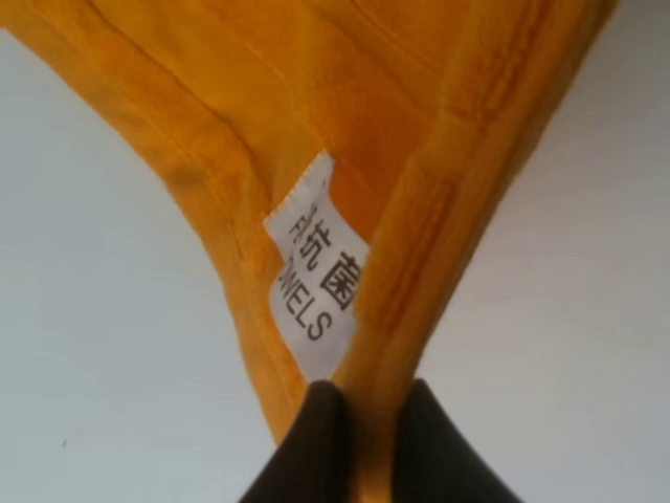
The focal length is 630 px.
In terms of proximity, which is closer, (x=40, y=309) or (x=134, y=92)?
(x=134, y=92)

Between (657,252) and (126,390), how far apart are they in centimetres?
23.8

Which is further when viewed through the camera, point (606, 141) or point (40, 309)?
point (40, 309)

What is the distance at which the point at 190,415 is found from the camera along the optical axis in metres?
0.297

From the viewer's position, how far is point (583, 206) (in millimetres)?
232

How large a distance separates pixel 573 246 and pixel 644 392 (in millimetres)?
58

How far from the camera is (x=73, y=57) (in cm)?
26.8

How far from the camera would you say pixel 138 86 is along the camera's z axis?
0.854 feet

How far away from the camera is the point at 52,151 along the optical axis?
1.010ft

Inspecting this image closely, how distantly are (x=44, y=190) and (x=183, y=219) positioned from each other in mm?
79

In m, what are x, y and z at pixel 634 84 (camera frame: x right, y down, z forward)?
(0.104, -0.057, 0.223)

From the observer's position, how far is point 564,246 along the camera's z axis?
0.773 feet

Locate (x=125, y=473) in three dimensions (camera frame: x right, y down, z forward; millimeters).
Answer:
(-101, 108, 312)

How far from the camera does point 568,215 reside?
0.768 ft

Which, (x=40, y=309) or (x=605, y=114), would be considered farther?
(x=40, y=309)

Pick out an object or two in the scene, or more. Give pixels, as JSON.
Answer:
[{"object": "hem", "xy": [419, 274]}, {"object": "white printed label", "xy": [313, 282]}]

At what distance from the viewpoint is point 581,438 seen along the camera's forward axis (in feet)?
0.789

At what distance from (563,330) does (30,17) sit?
9.83 inches
